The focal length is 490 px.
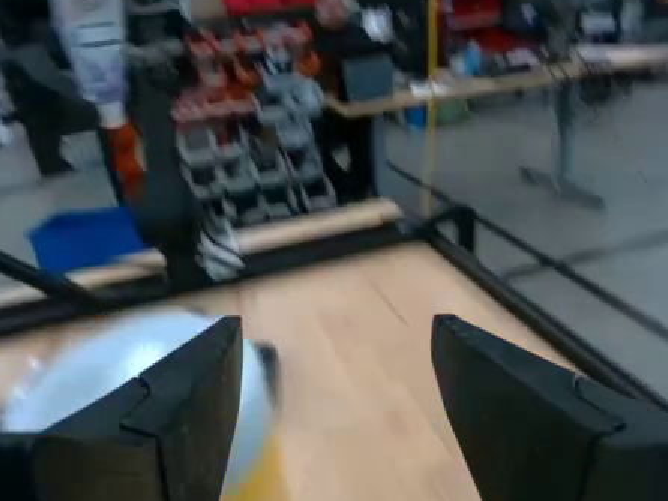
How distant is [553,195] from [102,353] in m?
3.188

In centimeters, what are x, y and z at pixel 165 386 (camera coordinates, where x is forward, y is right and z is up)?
(6.8, -2.4, -2.0)

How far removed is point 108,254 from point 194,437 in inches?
89.68

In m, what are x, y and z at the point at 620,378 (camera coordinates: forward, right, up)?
(0.445, 0.249, -0.112)

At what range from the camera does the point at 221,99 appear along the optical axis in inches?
82.89

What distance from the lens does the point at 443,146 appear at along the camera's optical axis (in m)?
4.284

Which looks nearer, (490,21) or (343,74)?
(343,74)

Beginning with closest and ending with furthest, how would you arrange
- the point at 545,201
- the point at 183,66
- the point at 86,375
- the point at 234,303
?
1. the point at 86,375
2. the point at 183,66
3. the point at 234,303
4. the point at 545,201

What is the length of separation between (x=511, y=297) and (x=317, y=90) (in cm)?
183.8

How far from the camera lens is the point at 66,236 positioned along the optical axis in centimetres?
205.3

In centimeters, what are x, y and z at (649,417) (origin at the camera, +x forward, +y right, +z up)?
(6.5, 4.0, -2.1)

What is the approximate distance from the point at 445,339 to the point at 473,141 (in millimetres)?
4404

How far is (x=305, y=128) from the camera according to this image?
225.4 centimetres

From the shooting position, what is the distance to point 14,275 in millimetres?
592

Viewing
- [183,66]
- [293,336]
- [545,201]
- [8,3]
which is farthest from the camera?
[545,201]

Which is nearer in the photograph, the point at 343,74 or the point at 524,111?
the point at 343,74

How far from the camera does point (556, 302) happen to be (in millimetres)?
2054

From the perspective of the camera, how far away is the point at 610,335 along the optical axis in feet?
6.030

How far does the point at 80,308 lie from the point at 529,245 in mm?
2285

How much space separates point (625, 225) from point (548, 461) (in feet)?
9.583

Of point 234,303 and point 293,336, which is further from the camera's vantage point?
point 234,303

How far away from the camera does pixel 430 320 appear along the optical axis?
1.899 ft

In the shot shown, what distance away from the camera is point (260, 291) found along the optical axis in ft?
2.197
